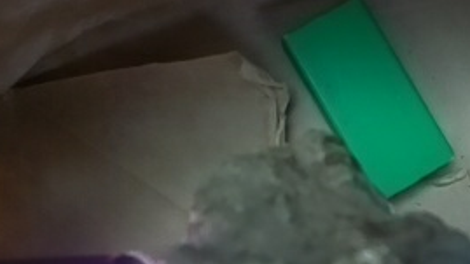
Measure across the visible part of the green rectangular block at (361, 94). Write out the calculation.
Physical size: about 3.1 cm
Endpoints: (323, 116), (405, 69)
Size in the image = sqrt((405 - 323)^2 + (116 - 69)^2) = 95 px
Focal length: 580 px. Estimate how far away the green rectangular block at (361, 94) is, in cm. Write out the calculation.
Distance = focal length * physical size / size in the image = 580 * 3.1 / 95 = 18.9 cm
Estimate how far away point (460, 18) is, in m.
0.205
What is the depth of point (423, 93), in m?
0.201
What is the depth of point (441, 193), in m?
0.196
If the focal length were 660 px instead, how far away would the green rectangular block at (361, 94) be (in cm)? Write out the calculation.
Distance = focal length * physical size / size in the image = 660 * 3.1 / 95 = 21.5 cm
